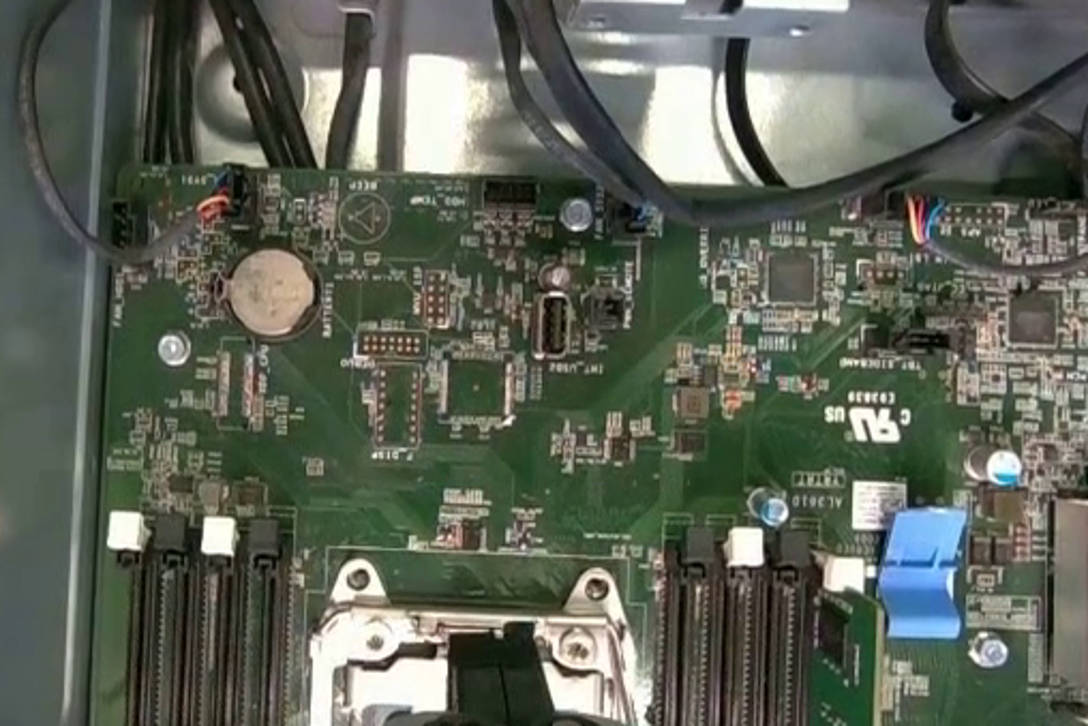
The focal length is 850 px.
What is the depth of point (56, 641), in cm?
18.7
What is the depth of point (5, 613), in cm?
16.6
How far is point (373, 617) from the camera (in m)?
0.194
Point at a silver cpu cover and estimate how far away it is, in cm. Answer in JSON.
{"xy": [380, 664], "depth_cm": 19.3}
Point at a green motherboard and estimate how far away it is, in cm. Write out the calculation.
Position in the image: (489, 390)
Endpoints: (104, 492), (1065, 498)
Size in the image = √((1065 − 104)² + (498 − 492)²) = 961 px
Actual size ≈ 22.8 cm
Depth = focal length × actual size ÷ size in the image = 850 × 22.8 ÷ 961 = 20.2 cm
